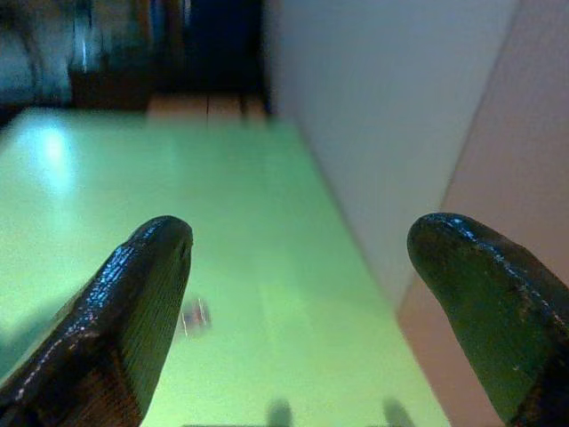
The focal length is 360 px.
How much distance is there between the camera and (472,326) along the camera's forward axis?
0.078 metres

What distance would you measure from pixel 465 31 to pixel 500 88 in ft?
0.133

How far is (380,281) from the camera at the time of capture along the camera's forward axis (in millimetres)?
333

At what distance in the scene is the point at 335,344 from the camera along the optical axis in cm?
28.2

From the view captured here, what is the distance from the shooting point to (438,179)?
0.236 m

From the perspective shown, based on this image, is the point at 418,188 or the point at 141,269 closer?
the point at 141,269

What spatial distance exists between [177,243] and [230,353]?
0.676 ft

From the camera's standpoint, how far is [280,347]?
27.7 centimetres

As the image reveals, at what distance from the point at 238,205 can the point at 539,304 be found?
0.379 metres

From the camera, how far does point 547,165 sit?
22.8 centimetres

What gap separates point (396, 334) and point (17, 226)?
380mm

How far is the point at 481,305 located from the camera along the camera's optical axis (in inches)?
2.91

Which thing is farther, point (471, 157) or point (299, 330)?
point (299, 330)

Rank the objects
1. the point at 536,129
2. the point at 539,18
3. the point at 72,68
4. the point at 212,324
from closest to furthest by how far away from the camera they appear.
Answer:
the point at 539,18
the point at 536,129
the point at 212,324
the point at 72,68

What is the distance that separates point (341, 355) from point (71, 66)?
1011 millimetres

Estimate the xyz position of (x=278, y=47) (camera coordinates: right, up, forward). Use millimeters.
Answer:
(-9, 399, 875)

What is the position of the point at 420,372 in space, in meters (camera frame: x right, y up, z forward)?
(0.103, -0.120, 0.268)

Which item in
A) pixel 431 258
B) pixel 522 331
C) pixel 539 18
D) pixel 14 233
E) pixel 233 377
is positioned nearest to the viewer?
pixel 522 331

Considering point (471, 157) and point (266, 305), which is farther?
point (266, 305)

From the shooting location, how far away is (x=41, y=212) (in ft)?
1.276

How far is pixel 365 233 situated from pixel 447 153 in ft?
0.511

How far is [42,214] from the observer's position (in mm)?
385

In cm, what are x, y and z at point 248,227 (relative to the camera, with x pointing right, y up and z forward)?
(-3.7, -1.8, 39.6)
